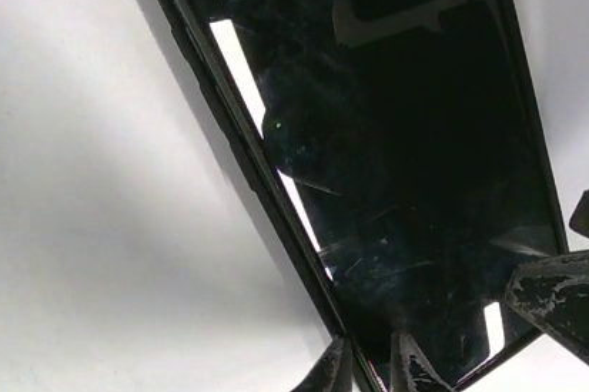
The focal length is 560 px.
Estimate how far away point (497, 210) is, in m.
0.151
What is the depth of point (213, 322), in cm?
13.5
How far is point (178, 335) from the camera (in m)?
0.133
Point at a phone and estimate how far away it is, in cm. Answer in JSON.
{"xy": [358, 62], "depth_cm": 12.3}
